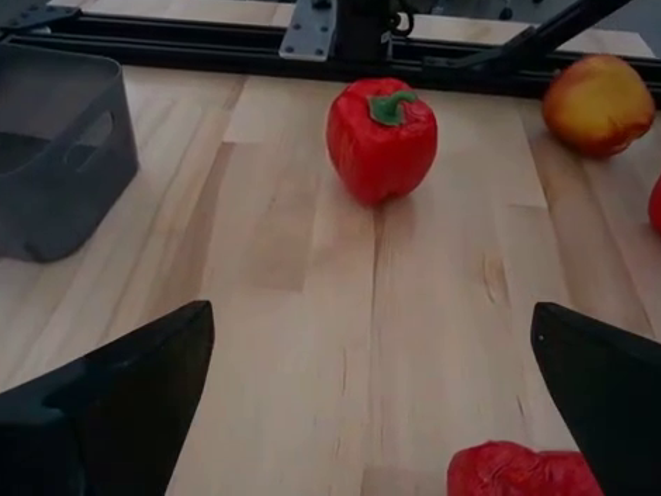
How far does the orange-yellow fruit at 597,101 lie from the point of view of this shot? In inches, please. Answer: 14.9
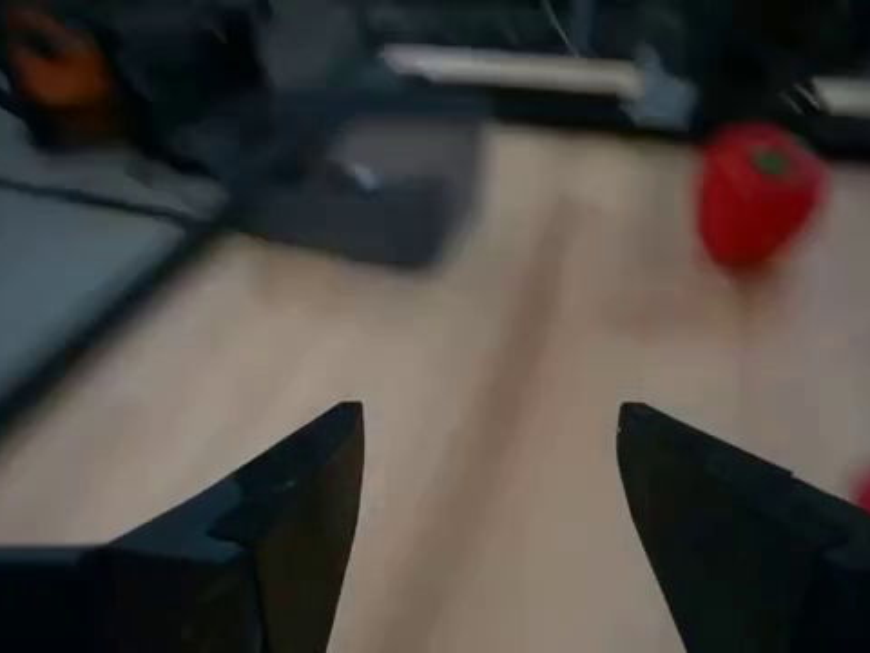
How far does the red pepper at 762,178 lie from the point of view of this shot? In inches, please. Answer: 14.4
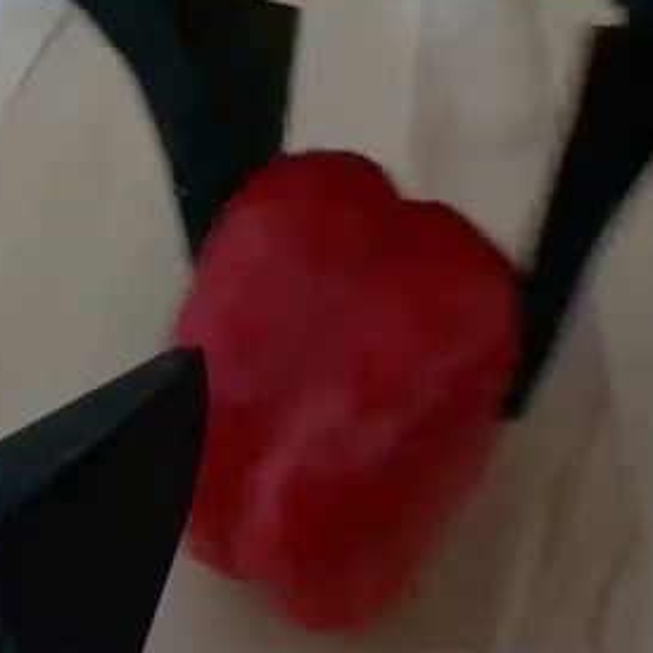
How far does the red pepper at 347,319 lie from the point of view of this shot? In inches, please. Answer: 4.8
